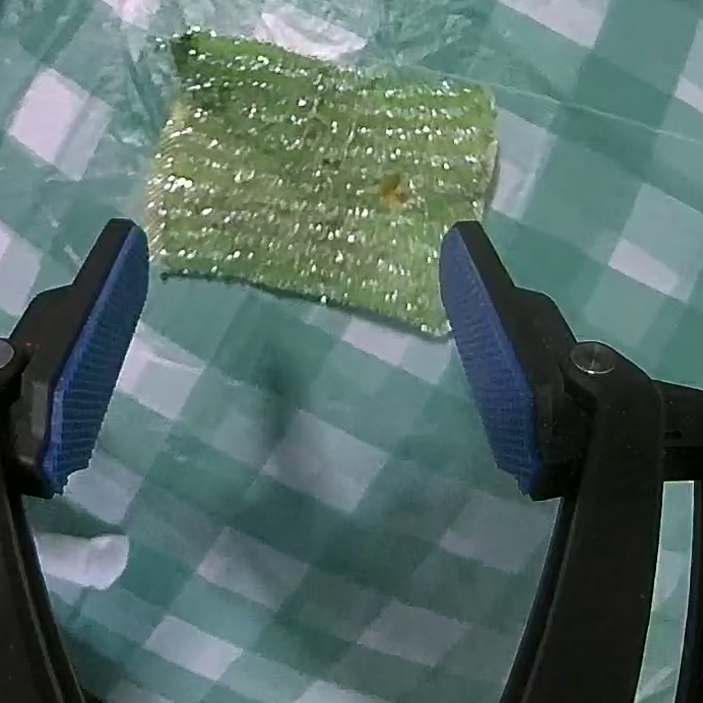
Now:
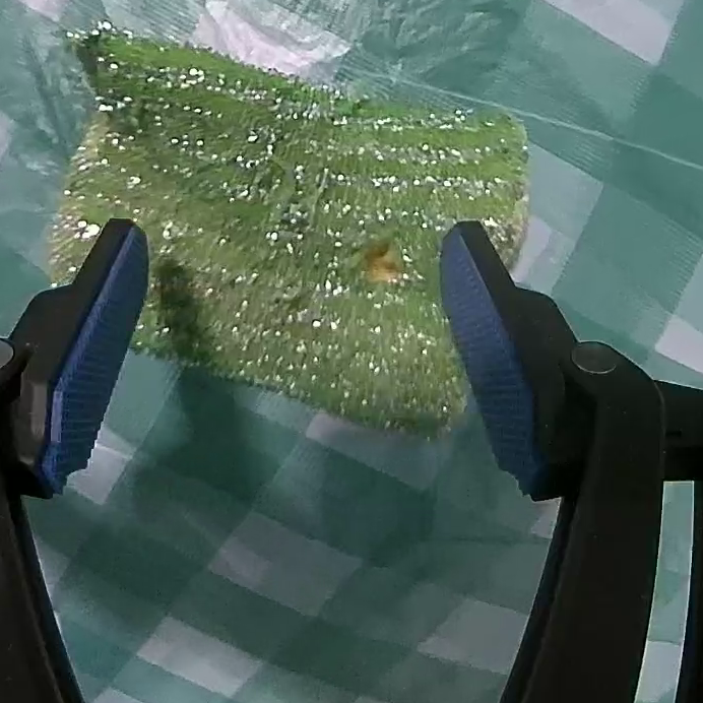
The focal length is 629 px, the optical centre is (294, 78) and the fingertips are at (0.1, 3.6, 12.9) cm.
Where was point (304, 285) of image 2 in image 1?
[339, 209]
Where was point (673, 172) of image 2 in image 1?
[611, 126]
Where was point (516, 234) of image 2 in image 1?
[489, 167]
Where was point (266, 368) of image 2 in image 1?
[313, 277]
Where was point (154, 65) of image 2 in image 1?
[232, 54]
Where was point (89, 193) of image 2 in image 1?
[177, 155]
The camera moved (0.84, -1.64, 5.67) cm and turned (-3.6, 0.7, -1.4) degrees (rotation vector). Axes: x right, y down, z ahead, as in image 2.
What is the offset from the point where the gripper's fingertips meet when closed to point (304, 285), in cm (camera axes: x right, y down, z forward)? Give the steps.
Match in image 1: (339, 209)
Lens distortion: small
Without the rotation = (339, 209) rotated by (3.6, -0.7, 1.4) degrees = (328, 169)
Disparity in y = 169 − 285 = -116 px
Pixels from centre = 169 − 78 = 91 px
Depth = (focal length × move down − pixels from centre × move ahead) ÷ disparity = (629 × (-1.64) − 91 × 5.67) ÷ (-116) = (-1031.56 − 515.97) ÷ (-116) = -1547.53 ÷ (-116) = 13.3 cm
Right of the camera ≈ 0.2 cm
Down from the camera ≈ 4.6 cm
Offset = (right, down, depth) − fingertips = (0.2, 4.6, 13.3) − (0.1, 3.6, 12.9) = (0.1, 1.0, 0.4) cm
Between the fingers? maybe
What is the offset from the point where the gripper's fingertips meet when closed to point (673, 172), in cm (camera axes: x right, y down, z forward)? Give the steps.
Match in image 1: (611, 126)
Lens distortion: too large to triangulate
Estimated depth ≈ 13.2 cm
Right of the camera ≈ 9.2 cm
Down from the camera ≈ 2.3 cm
Offset = (right, down, depth) − fingertips = (9.2, 2.3, 13.2) − (0.1, 3.6, 12.9) = (9.1, -1.3, 0.3) cm
Between the fingers? no
